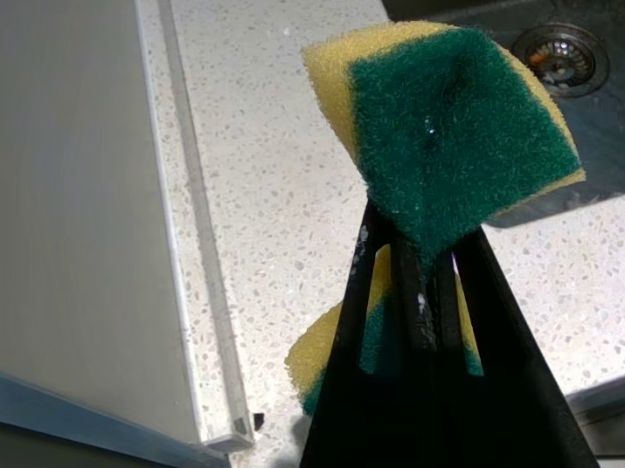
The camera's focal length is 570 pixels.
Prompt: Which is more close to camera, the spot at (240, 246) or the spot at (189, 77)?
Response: the spot at (240, 246)

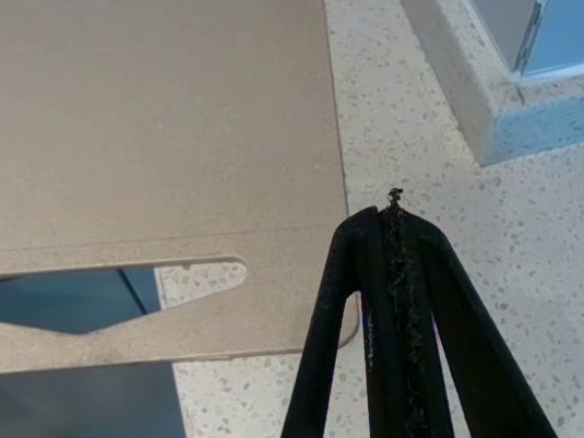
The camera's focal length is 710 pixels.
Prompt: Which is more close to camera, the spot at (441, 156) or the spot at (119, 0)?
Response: the spot at (441, 156)

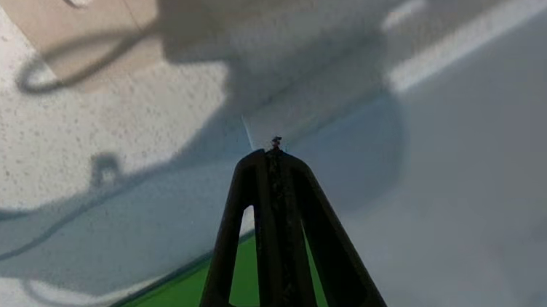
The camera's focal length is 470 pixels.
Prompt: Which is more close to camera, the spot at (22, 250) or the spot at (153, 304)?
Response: the spot at (22, 250)

